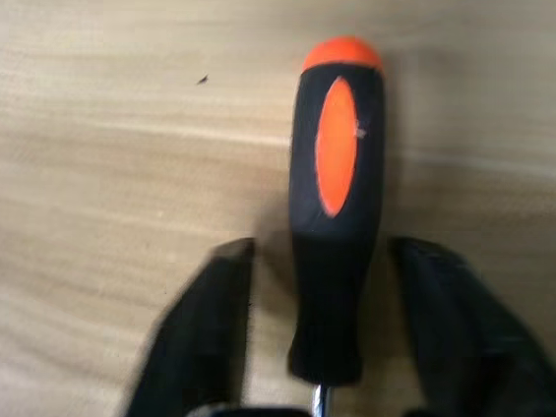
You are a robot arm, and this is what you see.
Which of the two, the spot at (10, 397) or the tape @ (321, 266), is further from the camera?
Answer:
Not found.
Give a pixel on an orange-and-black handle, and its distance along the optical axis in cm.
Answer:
(336, 206), 9.6 cm
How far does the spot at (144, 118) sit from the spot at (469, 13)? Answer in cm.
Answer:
11.4 cm.
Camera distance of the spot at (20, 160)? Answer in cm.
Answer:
14.0 cm.
